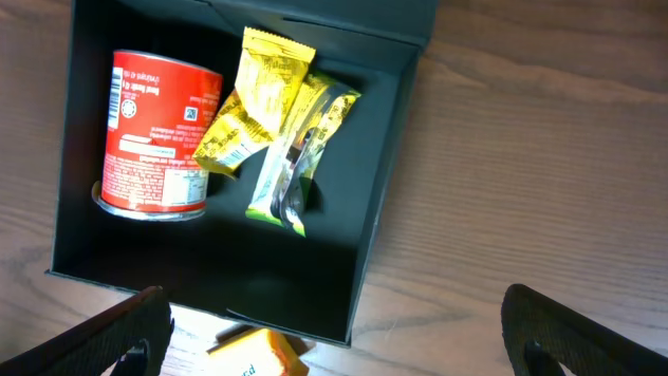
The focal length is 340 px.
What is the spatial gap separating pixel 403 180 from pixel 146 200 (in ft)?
0.59

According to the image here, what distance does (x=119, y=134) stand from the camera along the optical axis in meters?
0.20

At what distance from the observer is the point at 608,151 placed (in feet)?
0.83

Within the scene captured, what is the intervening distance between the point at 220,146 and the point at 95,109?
8.0cm

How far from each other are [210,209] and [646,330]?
36.4 cm

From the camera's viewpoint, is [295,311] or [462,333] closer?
[295,311]

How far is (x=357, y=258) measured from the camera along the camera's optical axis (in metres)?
0.27

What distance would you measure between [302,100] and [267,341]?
189 millimetres

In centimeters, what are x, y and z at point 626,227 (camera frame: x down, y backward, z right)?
(3.0, -26.3, 22.4)

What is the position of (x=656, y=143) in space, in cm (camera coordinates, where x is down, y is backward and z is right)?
(-3.3, -25.1, 23.7)

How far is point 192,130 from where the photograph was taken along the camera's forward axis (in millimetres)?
217

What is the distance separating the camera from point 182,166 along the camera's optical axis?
0.22 m

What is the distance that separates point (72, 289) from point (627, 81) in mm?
481

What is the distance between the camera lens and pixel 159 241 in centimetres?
28.7

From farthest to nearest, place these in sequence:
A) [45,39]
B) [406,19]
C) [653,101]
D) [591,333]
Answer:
1. [45,39]
2. [653,101]
3. [406,19]
4. [591,333]

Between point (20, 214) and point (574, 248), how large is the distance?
46.5 centimetres

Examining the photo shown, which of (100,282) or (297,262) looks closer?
(100,282)

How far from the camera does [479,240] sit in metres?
0.27

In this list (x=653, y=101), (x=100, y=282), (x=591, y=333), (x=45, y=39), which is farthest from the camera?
(x=45, y=39)

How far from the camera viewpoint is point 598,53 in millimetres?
244

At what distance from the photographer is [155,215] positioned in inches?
8.48

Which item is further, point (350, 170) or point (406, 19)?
point (350, 170)

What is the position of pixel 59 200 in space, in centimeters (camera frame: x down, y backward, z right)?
(0.7, -20.5, -16.7)
